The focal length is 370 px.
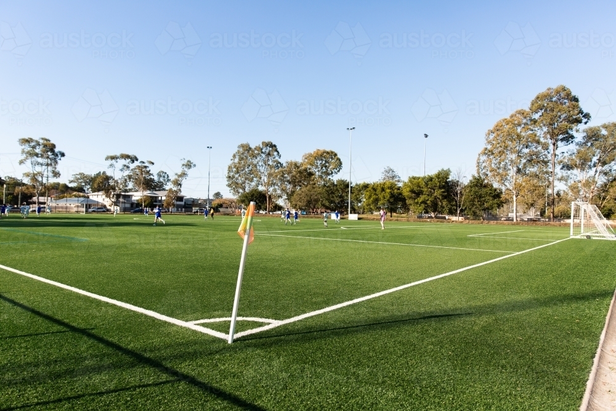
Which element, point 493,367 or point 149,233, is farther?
point 149,233

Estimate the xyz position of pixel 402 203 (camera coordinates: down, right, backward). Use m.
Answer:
(-0.45, 17.33, -68.50)

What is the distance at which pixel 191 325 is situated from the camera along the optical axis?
4789mm

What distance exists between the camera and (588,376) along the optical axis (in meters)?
3.51

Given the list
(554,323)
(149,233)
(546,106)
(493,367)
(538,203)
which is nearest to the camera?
(493,367)

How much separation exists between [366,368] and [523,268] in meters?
8.60

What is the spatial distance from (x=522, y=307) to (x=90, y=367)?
6051 millimetres

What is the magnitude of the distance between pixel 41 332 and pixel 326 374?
347cm

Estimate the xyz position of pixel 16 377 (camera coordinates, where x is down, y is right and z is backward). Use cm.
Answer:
(150, -254, -326)

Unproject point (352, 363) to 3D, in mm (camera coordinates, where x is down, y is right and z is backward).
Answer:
(1557, 435, -3691)

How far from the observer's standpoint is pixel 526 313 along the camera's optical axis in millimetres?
5664

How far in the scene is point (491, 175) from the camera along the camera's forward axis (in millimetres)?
52875

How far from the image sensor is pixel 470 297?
6.68 meters

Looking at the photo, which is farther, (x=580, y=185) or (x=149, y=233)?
(x=580, y=185)

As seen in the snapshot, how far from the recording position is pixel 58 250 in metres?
12.5

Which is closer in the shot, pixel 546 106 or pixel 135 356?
pixel 135 356

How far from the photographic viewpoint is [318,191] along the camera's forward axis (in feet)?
253

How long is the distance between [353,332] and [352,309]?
1.16 m

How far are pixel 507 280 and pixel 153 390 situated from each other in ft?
26.0

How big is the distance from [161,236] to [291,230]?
30.5 ft

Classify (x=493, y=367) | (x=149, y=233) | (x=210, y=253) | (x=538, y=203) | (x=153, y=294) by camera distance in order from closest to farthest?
(x=493, y=367)
(x=153, y=294)
(x=210, y=253)
(x=149, y=233)
(x=538, y=203)

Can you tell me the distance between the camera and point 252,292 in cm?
678

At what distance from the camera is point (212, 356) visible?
12.4ft
